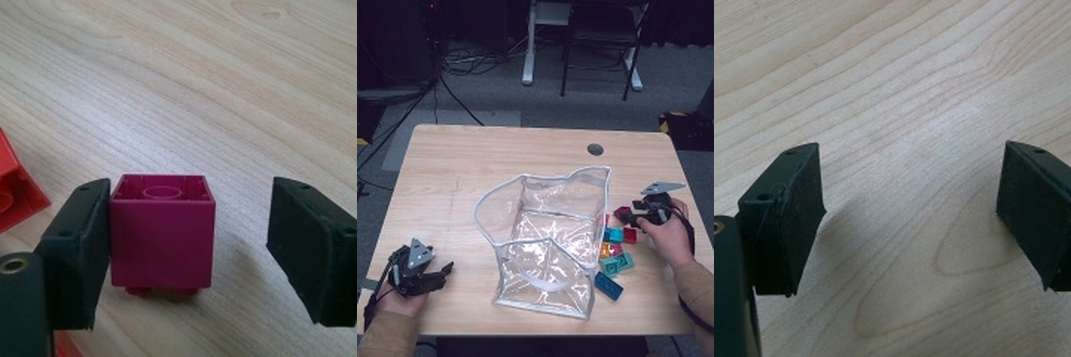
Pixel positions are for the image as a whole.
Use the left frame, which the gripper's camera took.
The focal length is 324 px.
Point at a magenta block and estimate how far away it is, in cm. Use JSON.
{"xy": [162, 229], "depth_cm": 8.2}
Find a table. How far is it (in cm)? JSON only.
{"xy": [324, 89], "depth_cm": 15.2}
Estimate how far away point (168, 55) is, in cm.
16.2
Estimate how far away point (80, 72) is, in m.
0.16
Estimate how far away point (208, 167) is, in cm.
13.4
